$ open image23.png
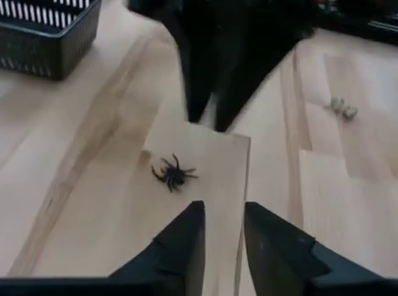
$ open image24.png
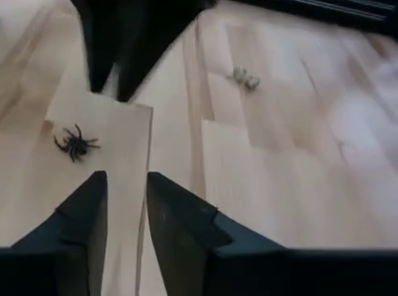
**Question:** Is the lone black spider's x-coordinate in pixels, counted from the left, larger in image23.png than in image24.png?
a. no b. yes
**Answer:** b

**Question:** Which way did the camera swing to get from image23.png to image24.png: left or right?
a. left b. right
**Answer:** b

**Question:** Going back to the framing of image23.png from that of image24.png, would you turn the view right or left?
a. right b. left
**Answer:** b

